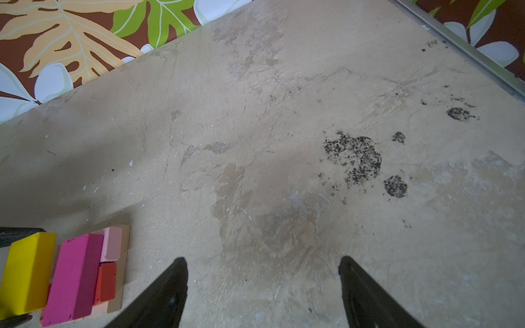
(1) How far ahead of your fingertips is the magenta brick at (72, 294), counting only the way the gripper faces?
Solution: I'd say 28 mm.
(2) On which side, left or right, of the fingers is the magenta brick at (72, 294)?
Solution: I'd say left.
